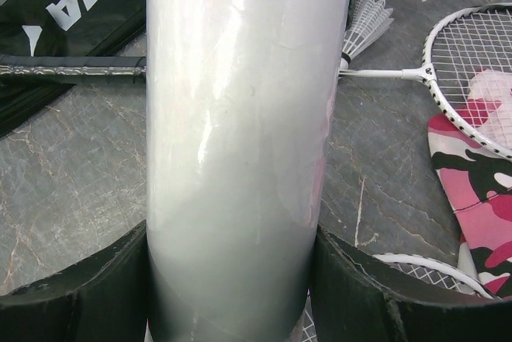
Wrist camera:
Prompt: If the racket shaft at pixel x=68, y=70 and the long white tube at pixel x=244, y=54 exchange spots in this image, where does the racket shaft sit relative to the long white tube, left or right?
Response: right

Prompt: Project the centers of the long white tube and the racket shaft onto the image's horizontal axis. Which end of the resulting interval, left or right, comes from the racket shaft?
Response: left

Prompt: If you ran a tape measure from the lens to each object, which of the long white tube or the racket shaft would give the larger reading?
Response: the racket shaft

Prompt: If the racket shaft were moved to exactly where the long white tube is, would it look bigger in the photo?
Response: yes

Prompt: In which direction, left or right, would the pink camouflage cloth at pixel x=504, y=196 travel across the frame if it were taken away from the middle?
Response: right

